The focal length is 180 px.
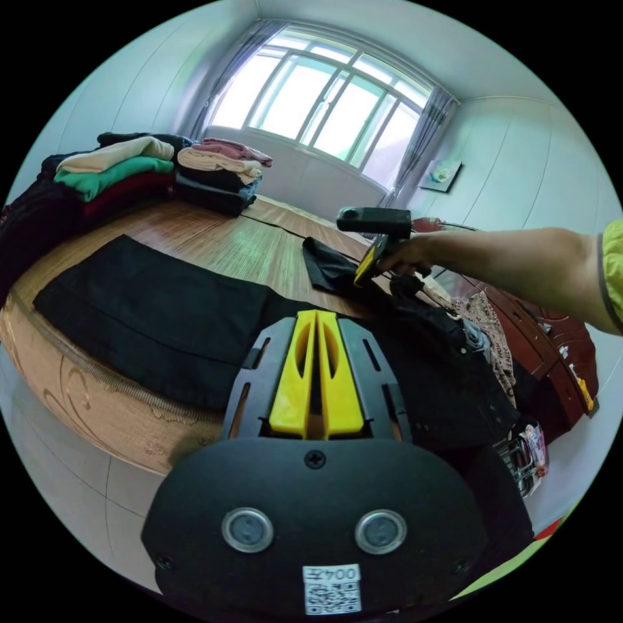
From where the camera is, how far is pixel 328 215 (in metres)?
2.66

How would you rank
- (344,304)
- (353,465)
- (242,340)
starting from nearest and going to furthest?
(353,465) → (242,340) → (344,304)

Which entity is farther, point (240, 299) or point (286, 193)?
point (286, 193)

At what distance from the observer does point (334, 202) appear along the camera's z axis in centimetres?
255.8

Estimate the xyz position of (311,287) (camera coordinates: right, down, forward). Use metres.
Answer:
(0.000, -0.070, 0.526)

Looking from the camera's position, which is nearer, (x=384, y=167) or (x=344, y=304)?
(x=344, y=304)

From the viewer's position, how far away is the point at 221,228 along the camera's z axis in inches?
23.79

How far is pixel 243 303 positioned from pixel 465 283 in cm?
168.2

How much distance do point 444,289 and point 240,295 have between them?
1.54 metres

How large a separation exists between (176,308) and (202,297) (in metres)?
0.06

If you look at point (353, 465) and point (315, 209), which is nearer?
point (353, 465)

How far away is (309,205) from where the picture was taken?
255.2 cm

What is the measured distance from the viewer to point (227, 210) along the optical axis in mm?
735

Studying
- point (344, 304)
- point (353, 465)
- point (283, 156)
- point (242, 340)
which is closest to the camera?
point (353, 465)

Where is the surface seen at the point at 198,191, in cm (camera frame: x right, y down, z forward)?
(-52.2, -55.4, 65.1)

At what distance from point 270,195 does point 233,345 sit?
283.9cm

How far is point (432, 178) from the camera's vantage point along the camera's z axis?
2005 mm

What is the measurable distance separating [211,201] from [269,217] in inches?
14.51

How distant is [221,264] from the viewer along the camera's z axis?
0.42 metres

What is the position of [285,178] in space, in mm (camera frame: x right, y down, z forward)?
(-395, -1961, 2297)

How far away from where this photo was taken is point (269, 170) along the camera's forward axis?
2205 mm

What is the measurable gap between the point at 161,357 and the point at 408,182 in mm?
3537

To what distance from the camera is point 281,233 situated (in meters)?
0.82
